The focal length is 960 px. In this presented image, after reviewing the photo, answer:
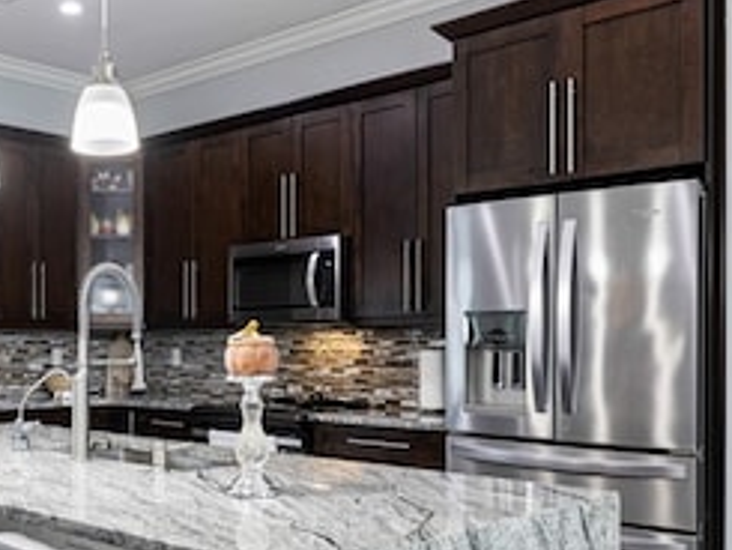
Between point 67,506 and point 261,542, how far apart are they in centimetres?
50

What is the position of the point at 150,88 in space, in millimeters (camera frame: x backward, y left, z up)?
(-6395, 1459, 1251)

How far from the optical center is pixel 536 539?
6.49 feet

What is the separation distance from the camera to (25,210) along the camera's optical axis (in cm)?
548

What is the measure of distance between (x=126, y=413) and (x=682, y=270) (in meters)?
3.33

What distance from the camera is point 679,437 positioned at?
3.39 m

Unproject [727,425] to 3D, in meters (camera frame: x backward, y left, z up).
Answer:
(-3.41, -1.15, -0.51)

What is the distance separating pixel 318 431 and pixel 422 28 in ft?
7.04

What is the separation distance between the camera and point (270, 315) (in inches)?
202

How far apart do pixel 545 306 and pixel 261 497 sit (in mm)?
1844

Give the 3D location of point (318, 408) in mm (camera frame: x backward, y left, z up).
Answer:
(-5036, 266, -702)

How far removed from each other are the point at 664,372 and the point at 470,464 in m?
0.79

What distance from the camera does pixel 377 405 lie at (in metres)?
5.20

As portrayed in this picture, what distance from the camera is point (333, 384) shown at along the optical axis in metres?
5.39

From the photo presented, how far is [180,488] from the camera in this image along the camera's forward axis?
213 centimetres

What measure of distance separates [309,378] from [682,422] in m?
2.49

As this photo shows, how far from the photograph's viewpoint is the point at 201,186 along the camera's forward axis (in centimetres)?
556

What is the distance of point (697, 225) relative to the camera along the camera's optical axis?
3394 mm
